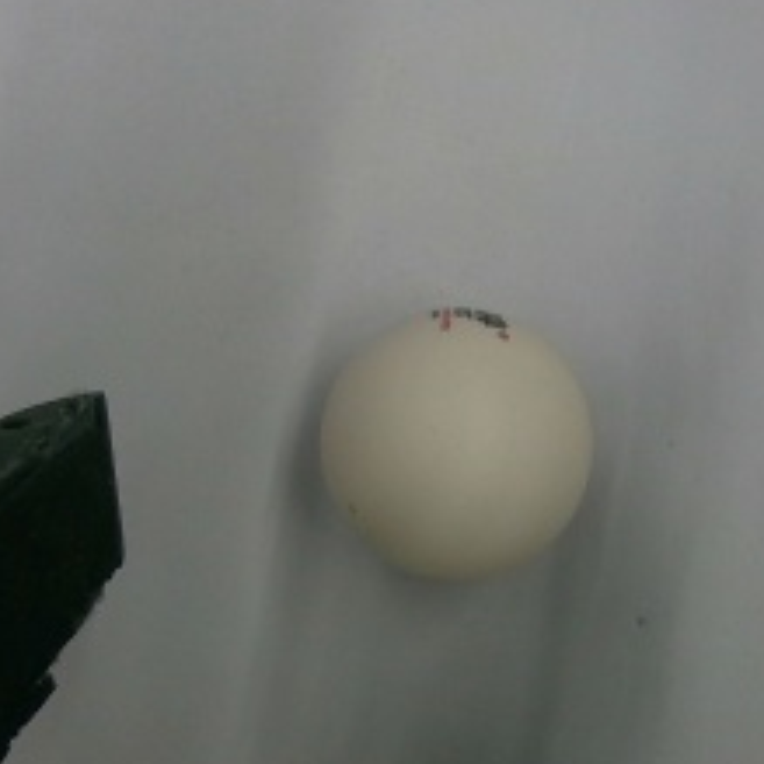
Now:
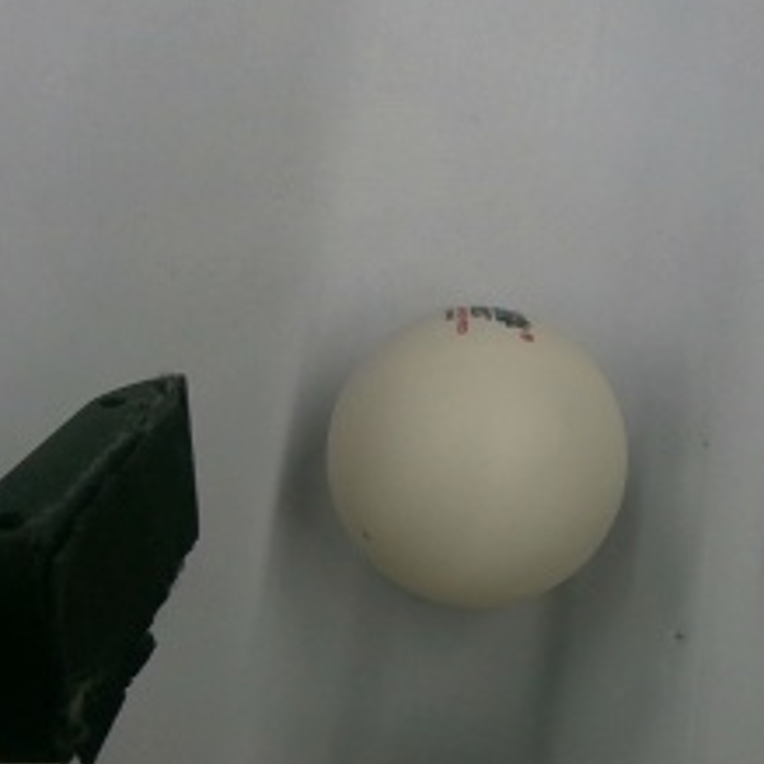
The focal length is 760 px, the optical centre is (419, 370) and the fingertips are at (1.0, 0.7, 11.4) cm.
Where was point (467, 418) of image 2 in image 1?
[445, 407]
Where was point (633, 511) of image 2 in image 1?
[600, 504]
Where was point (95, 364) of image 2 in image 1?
[103, 355]
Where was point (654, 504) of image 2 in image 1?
[621, 498]
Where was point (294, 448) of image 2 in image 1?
[293, 432]
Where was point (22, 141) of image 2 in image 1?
[38, 146]
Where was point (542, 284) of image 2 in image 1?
[532, 285]
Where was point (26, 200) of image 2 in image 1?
[40, 201]
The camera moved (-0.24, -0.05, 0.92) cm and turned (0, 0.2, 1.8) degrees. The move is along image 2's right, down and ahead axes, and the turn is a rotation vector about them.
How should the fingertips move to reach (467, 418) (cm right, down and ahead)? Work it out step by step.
Match in image 1: (445, 407)
Lens distortion: small
With the camera's turn undone = (445, 407) rotated by (0, -0.2, -1.8) degrees = (443, 406)
Parallax in x = 443 - 467 = -24 px
Pixels from centre = 443 - 419 = 24 px
Depth = (focal length * move right - pixels from centre * move ahead) / parallax = (760 * (-0.24) - 24 * 0.92) / (-24) = (-182.4 - 22.08) / (-24) = -204.48 / (-24) = 8.5 cm
Right of the camera = (x - centre x) * depth / focal length = (467 - 419) * 8.5 / 760 = 0.5 cm
Down from the camera = (y - centre y) * depth / focal length = (418 - 370) * 8.5 / 760 = 0.5 cm
From the fingertips = (right, down, depth) - fingertips = (0.5, 0.5, 8.5) - (1.0, 0.7, 11.4) = (-0.5, -0.2, -2.9) cm
Between the fingers? maybe
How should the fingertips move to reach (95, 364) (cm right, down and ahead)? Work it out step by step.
Match in image 1: (103, 355)
Lens distortion: small
With the camera's turn undone = (103, 355) rotated by (0, -0.2, -1.8) degrees = (100, 365)
Parallax in x = 100 - 95 = 5 px, too small to triangulate
Estimated depth: about 13.3 cm
Right of the camera = (x - centre x) * depth / focal length = (95 - 419) * 13.3 / 760 = -5.7 cm
Down from the camera = (y - centre y) * depth / focal length = (364 - 370) * 13.3 / 760 = -0.1 cm
From the fingertips = (right, down, depth) - fingertips = (-5.7, -0.1, 13.3) - (1.0, 0.7, 11.4) = (-6.7, -0.8, 1.9) cm
Between the fingers? no
